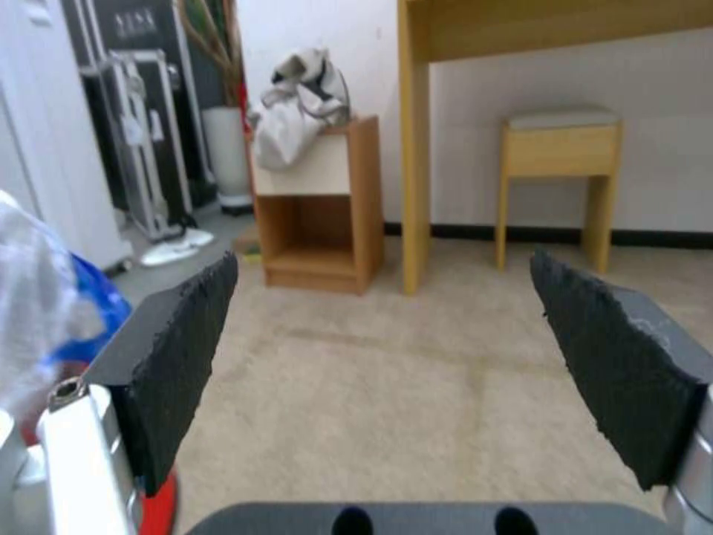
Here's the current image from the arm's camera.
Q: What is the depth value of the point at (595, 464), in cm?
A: Depth: 65.5 cm.
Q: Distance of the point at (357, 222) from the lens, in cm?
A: The depth is 119.9 cm.
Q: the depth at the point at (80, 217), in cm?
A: 148.2 cm or so.
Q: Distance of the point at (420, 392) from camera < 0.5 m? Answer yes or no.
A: No
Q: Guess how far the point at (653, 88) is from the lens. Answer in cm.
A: I'd say 123.9 cm.
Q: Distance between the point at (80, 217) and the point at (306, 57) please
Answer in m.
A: It comes to 1.085 m.
